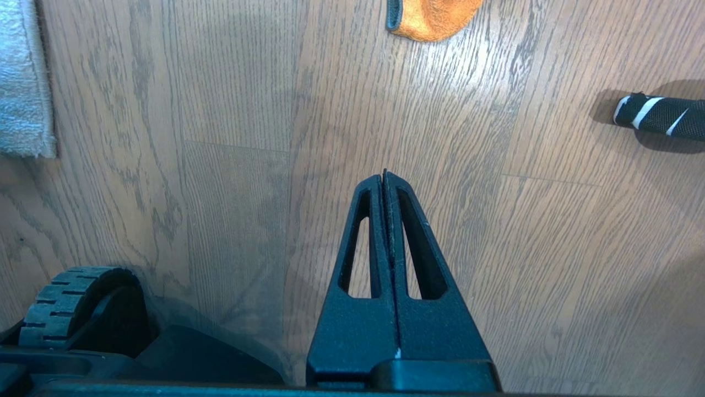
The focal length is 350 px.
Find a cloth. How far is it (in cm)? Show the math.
Location: (422, 20)
Opposite edges: (386, 20), (469, 20)
Size in pixels = 469 − 386 = 83 px
True size ≈ 8.3 cm
Depth = focal length × true size ÷ size in pixels = 350 × 8.3 ÷ 83 = 35.0 cm
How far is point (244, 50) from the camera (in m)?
0.382
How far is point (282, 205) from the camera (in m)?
0.447
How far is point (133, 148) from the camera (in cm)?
42.5
